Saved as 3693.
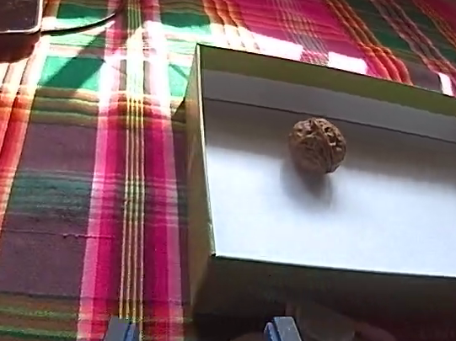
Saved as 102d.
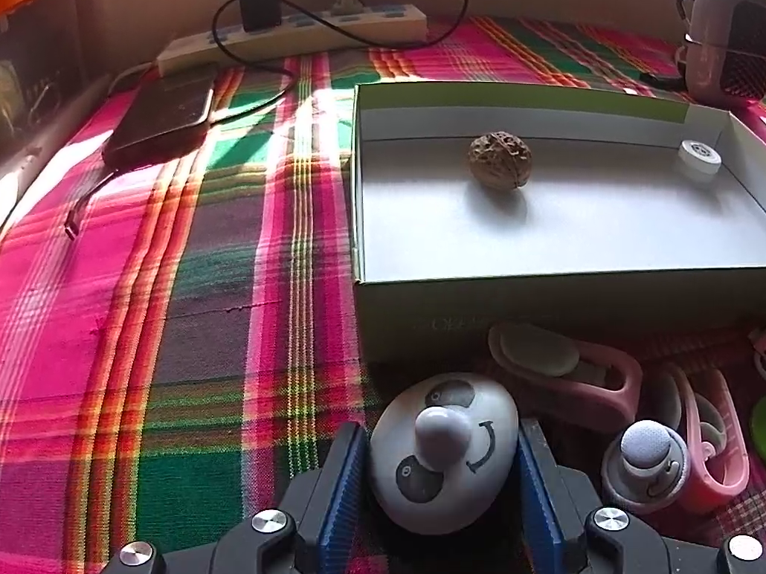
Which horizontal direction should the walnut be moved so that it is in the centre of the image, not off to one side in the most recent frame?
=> left
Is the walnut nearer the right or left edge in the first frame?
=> right
